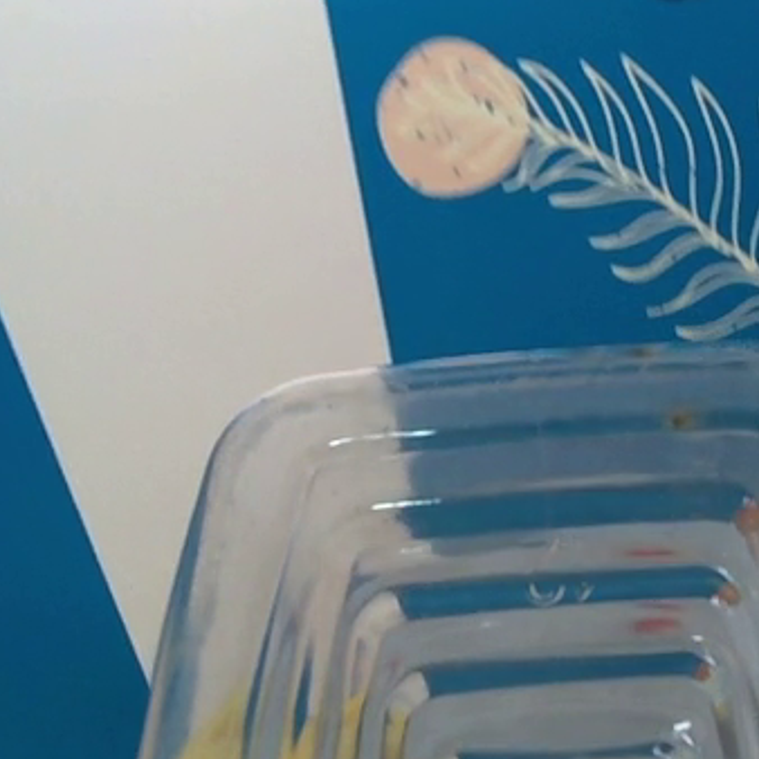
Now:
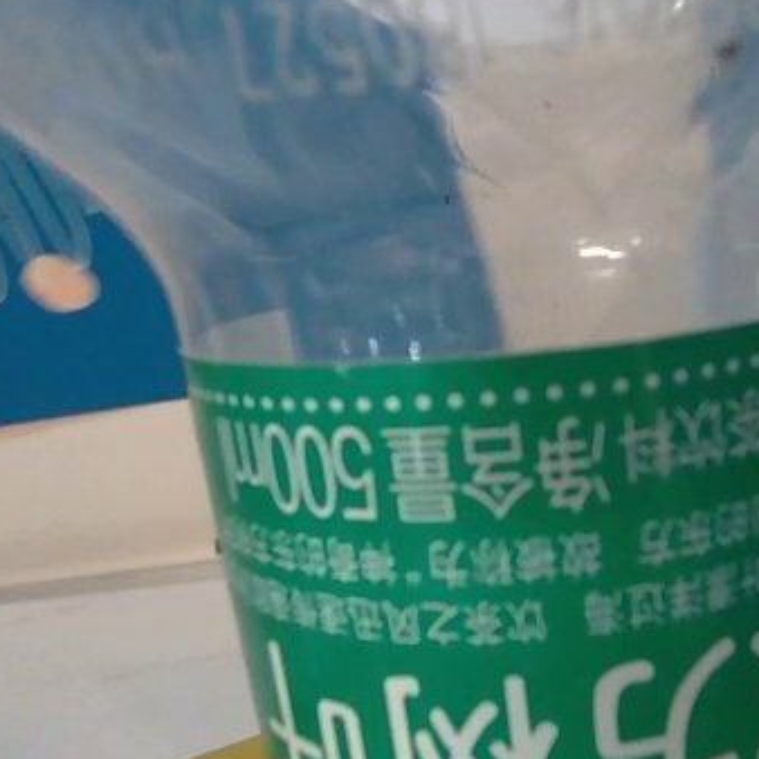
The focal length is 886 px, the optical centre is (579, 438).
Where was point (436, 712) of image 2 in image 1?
moved
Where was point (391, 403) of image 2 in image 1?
out of view
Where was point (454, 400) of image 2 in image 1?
out of view
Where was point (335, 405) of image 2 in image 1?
out of view
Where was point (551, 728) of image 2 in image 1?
out of view
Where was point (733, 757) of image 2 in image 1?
moved
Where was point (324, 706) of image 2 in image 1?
moved
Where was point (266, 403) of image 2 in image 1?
out of view
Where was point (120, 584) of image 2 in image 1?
out of view
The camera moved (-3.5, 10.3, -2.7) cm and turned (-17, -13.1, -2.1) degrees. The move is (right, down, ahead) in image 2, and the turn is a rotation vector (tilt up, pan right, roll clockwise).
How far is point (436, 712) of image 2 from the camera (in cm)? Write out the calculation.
In image 1: it moved, so can't triangulate
Depth ≈ 5.0 cm
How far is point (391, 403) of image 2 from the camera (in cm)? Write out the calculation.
In image 1: out of view, so can't triangulate
Depth ≈ 4.8 cm
